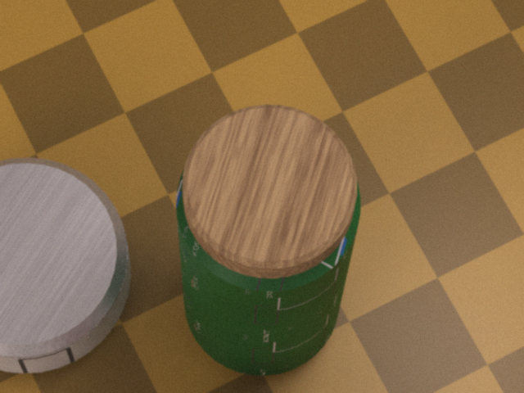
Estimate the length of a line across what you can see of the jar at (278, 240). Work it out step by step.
Real size ≈ 6.2 cm
Endpoints: (178, 240), (354, 240)
Apparent size = 354 − 178 = 176 px
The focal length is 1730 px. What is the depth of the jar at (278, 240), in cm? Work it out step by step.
Depth = focal length × real size / apparent size = 1730 × 6.2 / 176 = 60.9 cm
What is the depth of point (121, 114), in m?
0.758
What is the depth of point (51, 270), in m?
0.697
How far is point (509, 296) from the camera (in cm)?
73.3
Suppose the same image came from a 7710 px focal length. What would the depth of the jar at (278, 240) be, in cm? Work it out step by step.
Depth = focal length × real size / apparent size = 7710 × 6.2 / 176 = 271.6 cm
